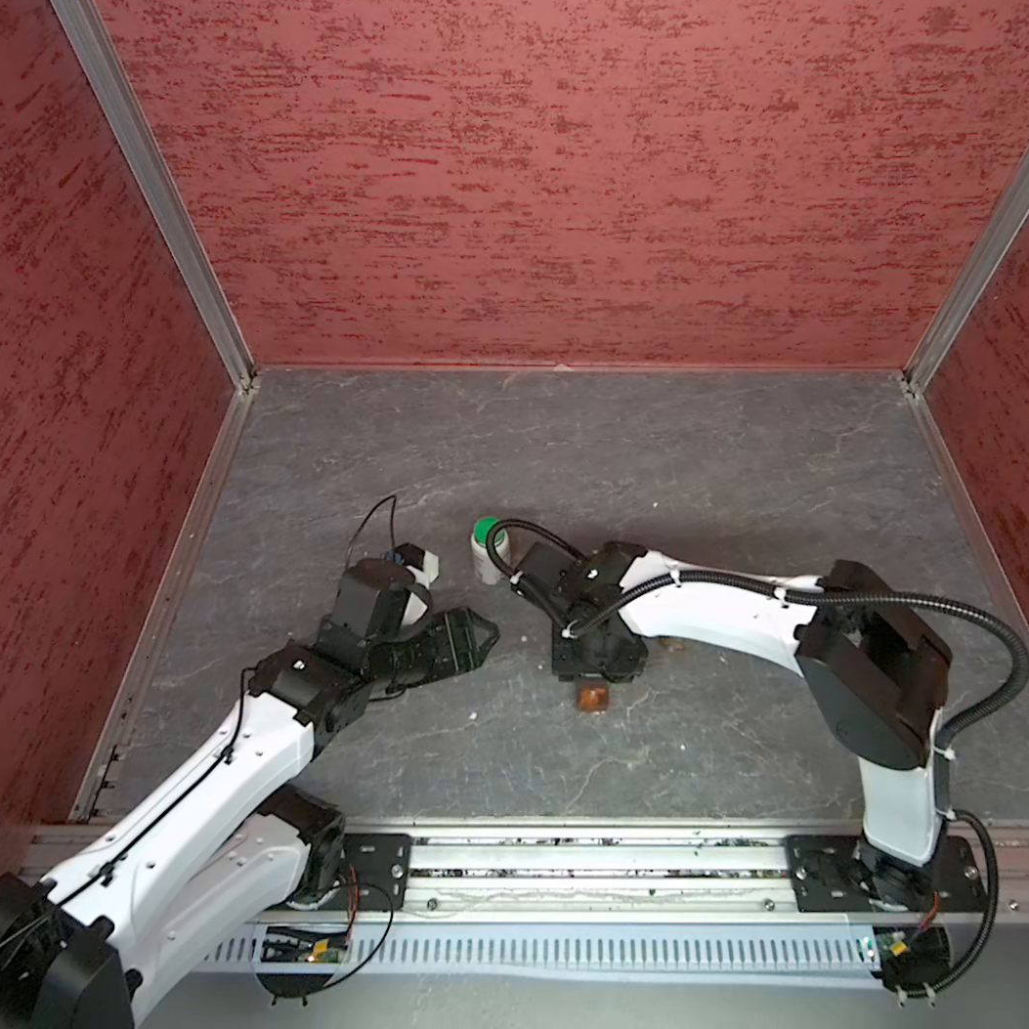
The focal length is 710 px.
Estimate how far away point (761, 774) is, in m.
0.830
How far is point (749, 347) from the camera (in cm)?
123.4
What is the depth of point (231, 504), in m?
1.070
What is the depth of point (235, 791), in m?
0.501
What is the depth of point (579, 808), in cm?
80.4
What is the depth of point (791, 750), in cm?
84.5
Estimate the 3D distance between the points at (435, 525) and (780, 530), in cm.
50.9
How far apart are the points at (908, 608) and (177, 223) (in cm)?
104.3
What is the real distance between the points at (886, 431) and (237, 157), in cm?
107.0
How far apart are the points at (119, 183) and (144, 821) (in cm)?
81.1
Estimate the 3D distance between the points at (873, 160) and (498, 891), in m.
1.013
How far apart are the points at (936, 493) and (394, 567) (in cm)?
84.3
